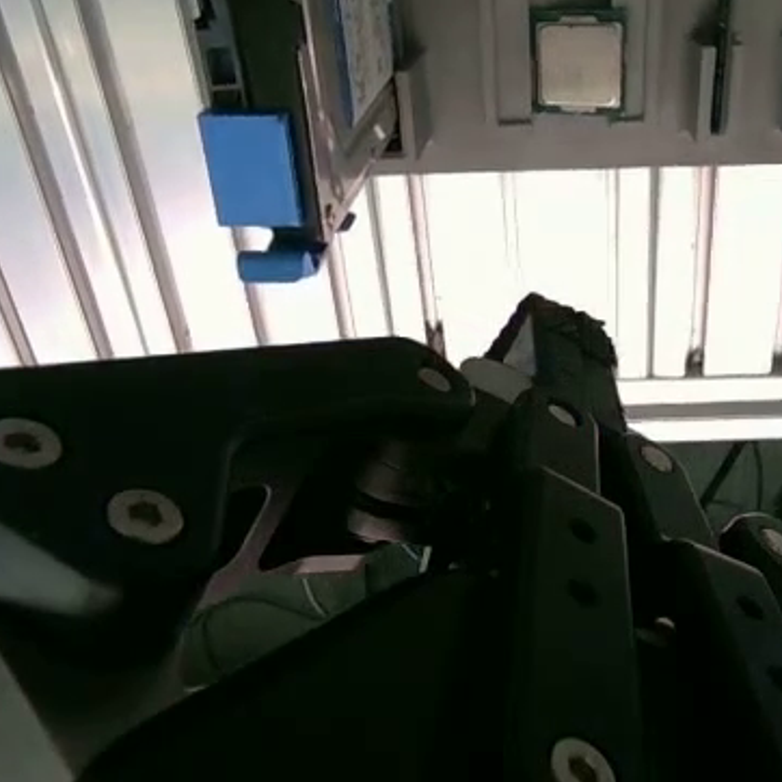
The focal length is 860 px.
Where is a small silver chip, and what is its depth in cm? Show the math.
Location: (577, 48)
Endpoints: (580, 16), (580, 111)
Size in pixels = 111 - 16 = 95 px
Actual size ≈ 3.3 cm
Distance from the camera = focal length · actual size / size in pixels = 860 · 3.3 / 95 = 29.9 cm
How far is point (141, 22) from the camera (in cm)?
33.1
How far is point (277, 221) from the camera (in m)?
0.203
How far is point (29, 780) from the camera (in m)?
0.067
